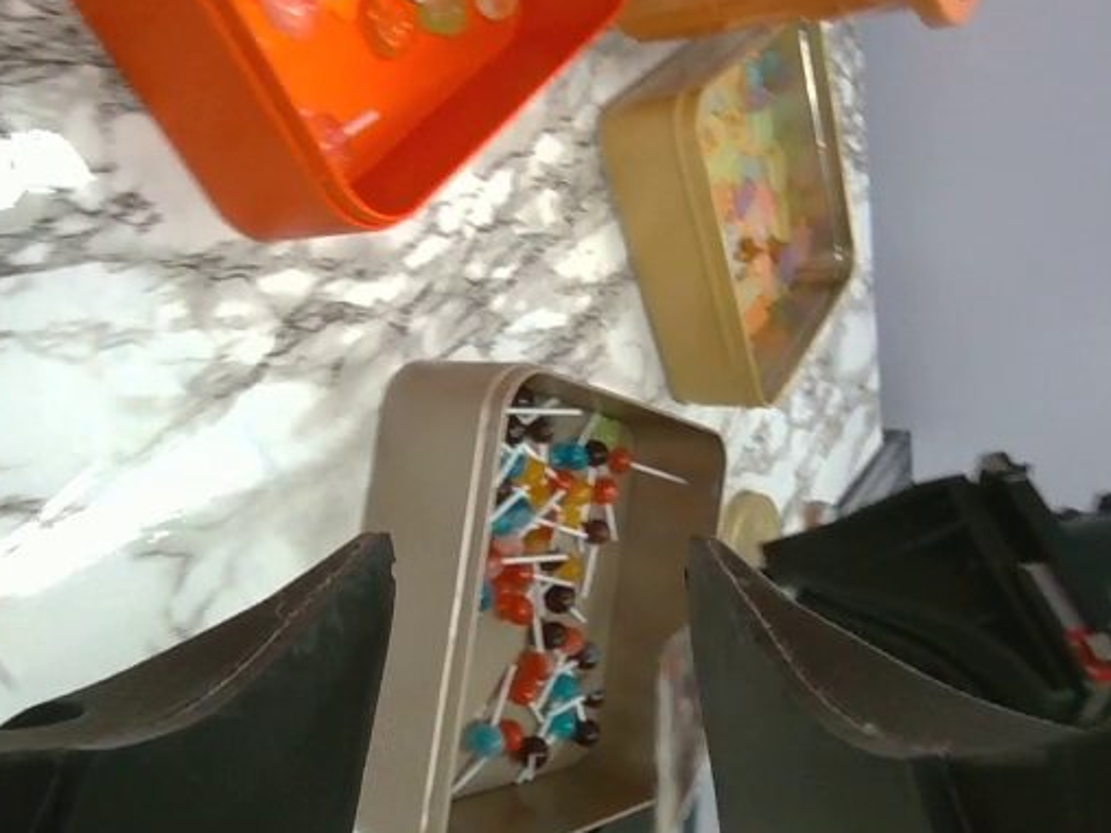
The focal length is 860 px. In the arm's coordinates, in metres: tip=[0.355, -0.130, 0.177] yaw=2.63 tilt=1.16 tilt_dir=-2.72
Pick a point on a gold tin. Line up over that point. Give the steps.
Gold tin: at (746, 195)
Spot straight below the gripper: (101, 495)
Offset right in the picture ≈ 0.390 m
Offset up in the picture ≈ 0.157 m
Picture right, in the arm's axes = (cos(yaw), sin(yaw)) = (cos(2.63), sin(2.63)) = (-0.872, 0.490)
Picture up, in the arm's axes = (-sin(yaw), cos(yaw)) = (-0.490, -0.872)
Move = offset right * picture right + offset up * picture up = 0.390 * (-0.872, 0.490) + 0.157 * (-0.490, -0.872) = (-0.417, 0.054) m
Goal = tip + move = (0.355, -0.130) + (-0.417, 0.054) = (-0.062, -0.076) m
Distance to move = sqrt((-0.417)^2 + 0.054^2) = 0.420 m
Lined up before the move (within 0.02 m)? 0.420 >= 0.02, so no
